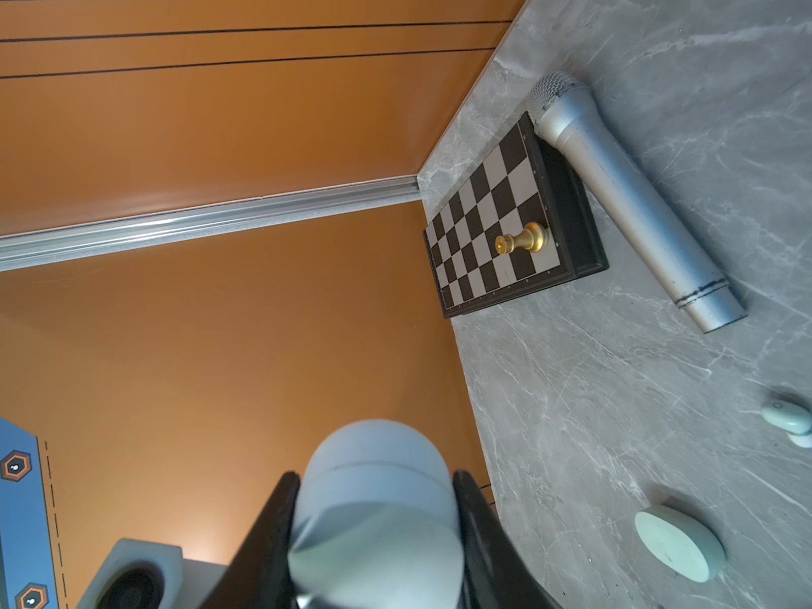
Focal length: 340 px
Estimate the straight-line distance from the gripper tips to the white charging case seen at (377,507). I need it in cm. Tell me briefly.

Roughly 2.4 centimetres.

